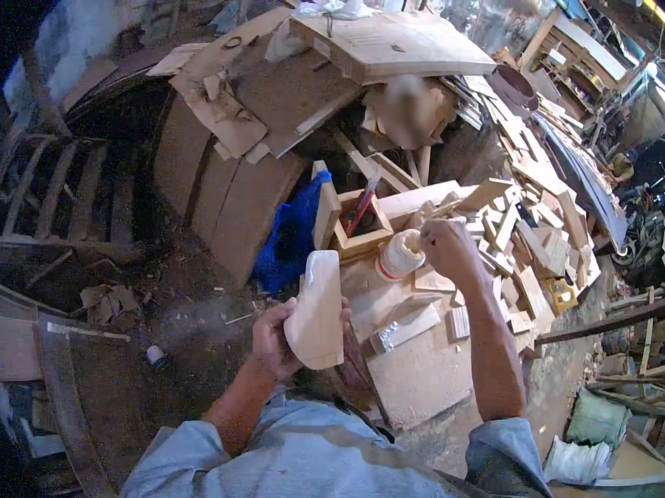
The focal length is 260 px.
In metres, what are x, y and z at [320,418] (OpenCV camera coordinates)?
(-0.029, 0.303, 0.386)

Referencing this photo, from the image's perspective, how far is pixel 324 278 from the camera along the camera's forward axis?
338 millimetres

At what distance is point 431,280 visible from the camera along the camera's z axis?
0.565 metres

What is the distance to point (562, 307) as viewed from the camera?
58.2cm

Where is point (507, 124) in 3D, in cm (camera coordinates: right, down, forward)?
(80.6, -60.4, 88.8)

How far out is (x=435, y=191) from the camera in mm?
577

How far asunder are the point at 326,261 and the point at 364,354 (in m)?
0.265

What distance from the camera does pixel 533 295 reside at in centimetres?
56.3

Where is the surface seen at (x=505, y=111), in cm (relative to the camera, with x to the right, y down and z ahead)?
(84.3, -71.1, 92.8)

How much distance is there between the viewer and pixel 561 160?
125.9 centimetres

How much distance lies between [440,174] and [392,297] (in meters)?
0.968

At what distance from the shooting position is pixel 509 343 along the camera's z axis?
0.277 metres

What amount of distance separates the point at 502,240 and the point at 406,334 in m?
0.384

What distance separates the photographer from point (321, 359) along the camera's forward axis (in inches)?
13.02

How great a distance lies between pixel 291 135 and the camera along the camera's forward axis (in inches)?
30.96
